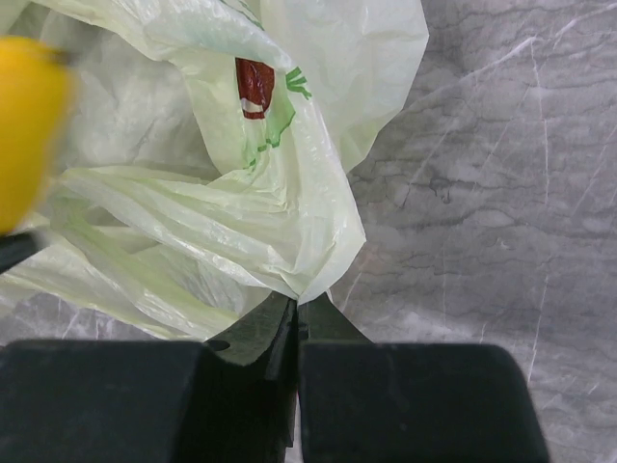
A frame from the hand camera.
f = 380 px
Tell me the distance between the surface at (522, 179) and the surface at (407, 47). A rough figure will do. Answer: roughly 3 in
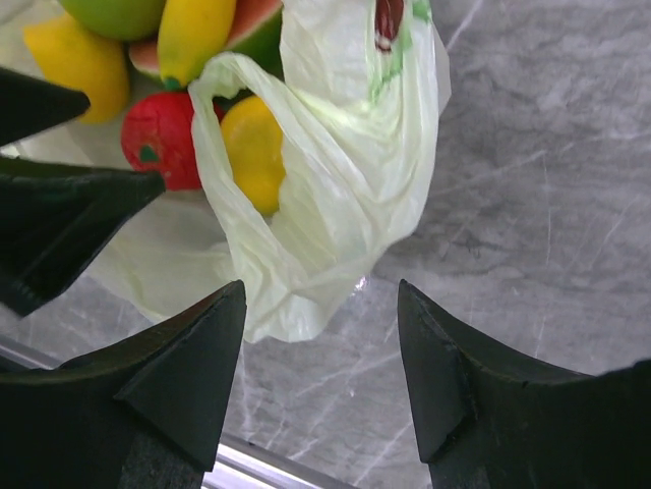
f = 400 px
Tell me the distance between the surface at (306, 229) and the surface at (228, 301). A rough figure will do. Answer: roughly 2 in
